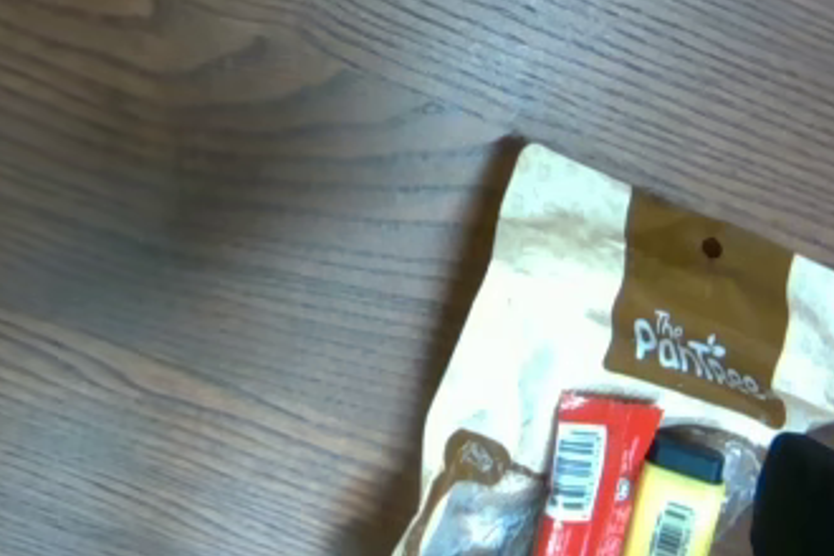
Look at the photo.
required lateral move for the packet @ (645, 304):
right
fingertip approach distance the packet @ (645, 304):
5.9 inches
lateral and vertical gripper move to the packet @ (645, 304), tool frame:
4.3 inches to the right and 3.0 inches down
